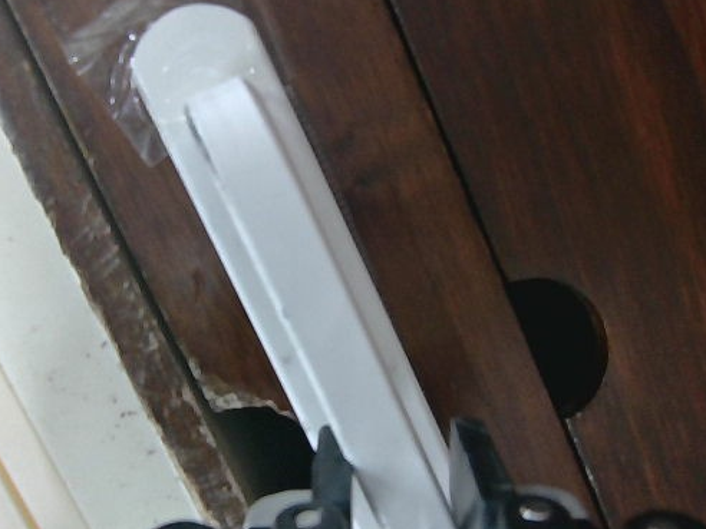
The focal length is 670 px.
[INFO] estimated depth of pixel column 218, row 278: 0.158m
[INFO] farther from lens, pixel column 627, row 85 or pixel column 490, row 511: Pixel column 627, row 85
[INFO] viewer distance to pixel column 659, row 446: 0.177m
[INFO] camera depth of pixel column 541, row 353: 0.170m
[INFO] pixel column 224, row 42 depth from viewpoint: 0.147m
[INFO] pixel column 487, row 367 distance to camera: 0.168m
